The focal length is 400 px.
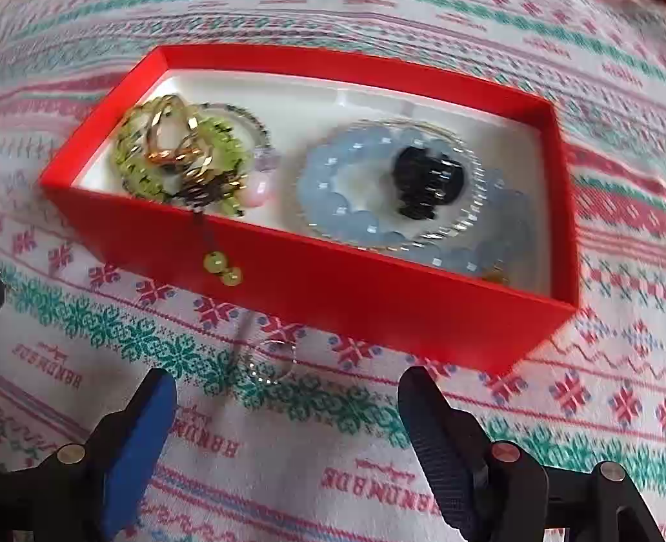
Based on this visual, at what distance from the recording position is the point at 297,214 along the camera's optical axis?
0.128 metres

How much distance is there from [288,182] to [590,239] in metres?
0.142

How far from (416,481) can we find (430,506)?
0.40 inches

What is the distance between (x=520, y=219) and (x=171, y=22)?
0.915 ft

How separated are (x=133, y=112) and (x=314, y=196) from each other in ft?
0.296

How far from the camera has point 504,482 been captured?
66 millimetres

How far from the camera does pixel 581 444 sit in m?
0.116

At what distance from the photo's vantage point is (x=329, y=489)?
4.48 inches

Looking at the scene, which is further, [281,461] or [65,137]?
[65,137]

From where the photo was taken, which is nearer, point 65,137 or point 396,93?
point 396,93

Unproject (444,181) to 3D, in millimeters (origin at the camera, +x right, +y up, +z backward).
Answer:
(36, 28, -122)

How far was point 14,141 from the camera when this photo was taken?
0.187m

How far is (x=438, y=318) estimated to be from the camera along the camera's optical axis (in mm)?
109

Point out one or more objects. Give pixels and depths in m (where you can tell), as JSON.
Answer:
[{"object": "pale blue bead bracelet", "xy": [331, 199]}, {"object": "green bead bracelet", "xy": [131, 154]}, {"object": "red box", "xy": [319, 283], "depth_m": 0.112}, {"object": "small silver hoop", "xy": [270, 364]}]

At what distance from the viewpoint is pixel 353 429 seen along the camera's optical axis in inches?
4.92

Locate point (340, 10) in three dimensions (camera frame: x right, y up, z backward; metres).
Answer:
(0.011, 0.199, -0.259)

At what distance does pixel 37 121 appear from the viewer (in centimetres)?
19.5

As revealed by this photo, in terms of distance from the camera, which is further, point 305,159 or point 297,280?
point 305,159
